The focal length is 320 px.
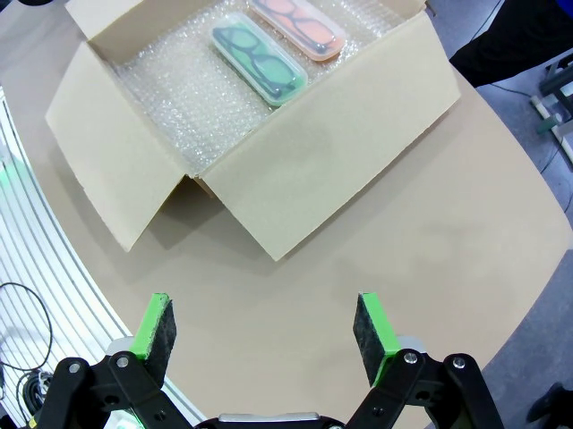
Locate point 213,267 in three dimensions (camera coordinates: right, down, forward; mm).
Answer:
(-87, 55, 374)

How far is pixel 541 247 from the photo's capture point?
0.384 metres

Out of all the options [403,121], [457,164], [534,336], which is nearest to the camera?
[403,121]

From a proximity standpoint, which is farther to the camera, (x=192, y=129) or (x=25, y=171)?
(x=25, y=171)

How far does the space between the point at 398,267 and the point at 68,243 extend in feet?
1.561

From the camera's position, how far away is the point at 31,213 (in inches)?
16.86

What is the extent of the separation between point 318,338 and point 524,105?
5.675ft

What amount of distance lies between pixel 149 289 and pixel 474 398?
37.4 cm

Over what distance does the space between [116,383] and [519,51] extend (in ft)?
3.668

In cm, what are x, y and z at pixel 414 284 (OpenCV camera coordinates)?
(15.7, 7.9, 37.5)

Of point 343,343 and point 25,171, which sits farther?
point 25,171

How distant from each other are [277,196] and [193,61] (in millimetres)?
240

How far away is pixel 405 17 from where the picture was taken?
14.14 inches

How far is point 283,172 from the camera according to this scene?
1.042 feet

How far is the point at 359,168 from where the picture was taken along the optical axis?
1.155ft

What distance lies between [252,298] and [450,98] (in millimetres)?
366

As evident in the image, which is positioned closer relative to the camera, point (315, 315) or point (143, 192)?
point (143, 192)

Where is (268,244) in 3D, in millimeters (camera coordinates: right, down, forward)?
(-20, 25, 340)

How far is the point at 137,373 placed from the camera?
8.0 centimetres

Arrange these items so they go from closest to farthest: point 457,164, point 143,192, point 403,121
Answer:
point 143,192 < point 403,121 < point 457,164

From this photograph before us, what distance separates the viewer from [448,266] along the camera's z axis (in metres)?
0.378

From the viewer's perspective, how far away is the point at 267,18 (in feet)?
1.269

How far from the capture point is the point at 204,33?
402 millimetres
